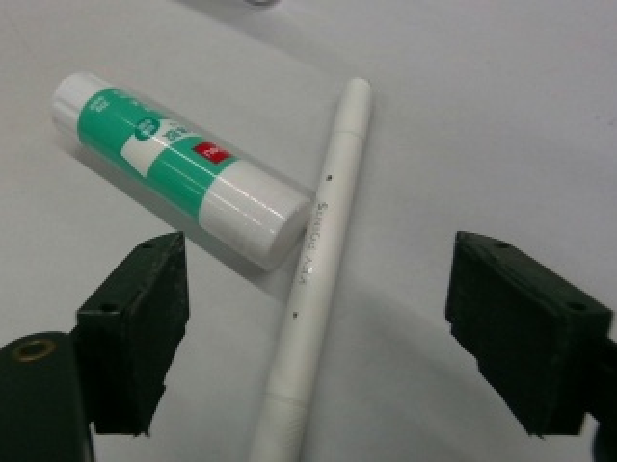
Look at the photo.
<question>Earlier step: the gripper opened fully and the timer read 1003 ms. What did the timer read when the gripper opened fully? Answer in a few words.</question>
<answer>1003 ms</answer>
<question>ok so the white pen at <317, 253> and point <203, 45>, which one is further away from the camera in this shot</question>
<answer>Point <203, 45>.</answer>
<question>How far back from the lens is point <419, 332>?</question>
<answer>13.1 centimetres.</answer>
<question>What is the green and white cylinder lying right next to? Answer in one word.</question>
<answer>Pen</answer>
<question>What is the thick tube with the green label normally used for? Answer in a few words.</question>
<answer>Gluing paper together</answer>
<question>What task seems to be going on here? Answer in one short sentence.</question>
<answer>The gripper seems to be getting ready to pick up the pen.</answer>
